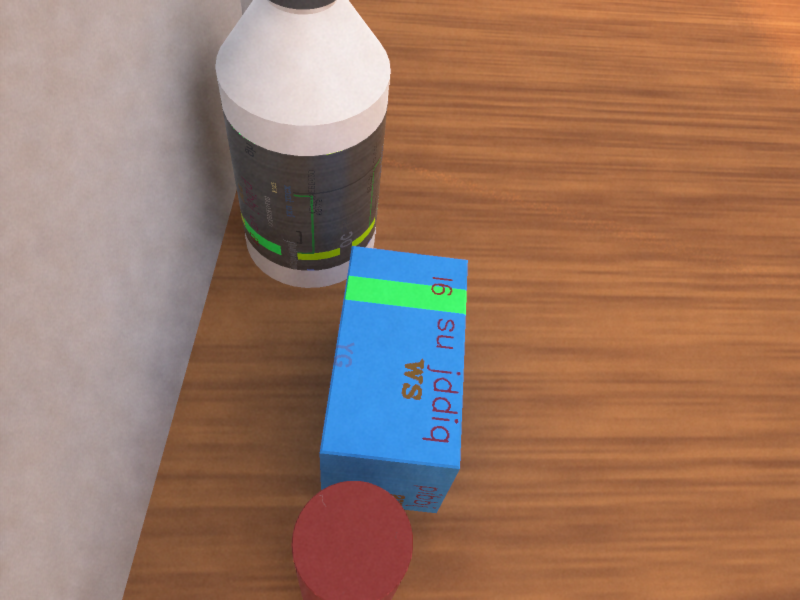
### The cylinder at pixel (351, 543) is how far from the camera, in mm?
193 mm.

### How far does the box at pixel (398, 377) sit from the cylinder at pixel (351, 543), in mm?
64 mm.

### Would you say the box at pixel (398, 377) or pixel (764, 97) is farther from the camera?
Pixel (764, 97).

